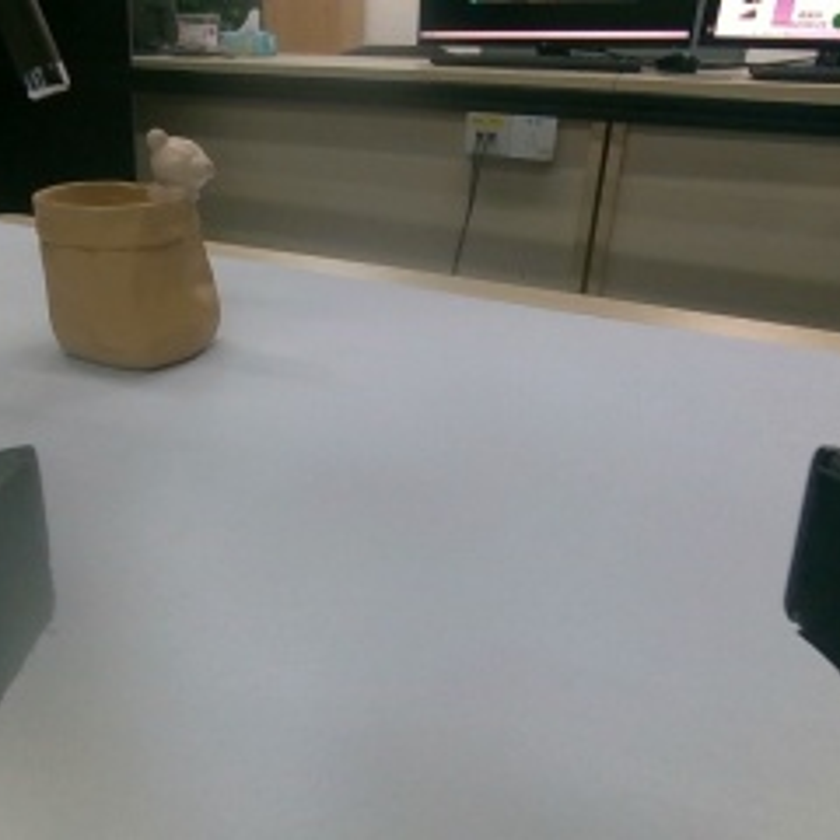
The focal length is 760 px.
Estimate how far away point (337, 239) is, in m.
1.692
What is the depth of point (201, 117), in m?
1.705
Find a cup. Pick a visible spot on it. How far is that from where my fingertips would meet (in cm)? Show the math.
Where the fingertips would meet: pixel (408, 477), depth ~ 11.2 cm
Cup: pixel (131, 281), depth ~ 34.5 cm
Ahead = object depth - fingertip depth = 34.5 - 11.2 = 23.3 cm
Right of the fingertips ~ -10.7 cm
Down from the fingertips ~ -7.2 cm
Total distance = sqrt(ahead**2 + right**2 + down**2) = sqrt(23.3**2 + (-10.7)**2 + (-7.2)**2) = 26.6 cm
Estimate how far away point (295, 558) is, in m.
0.240
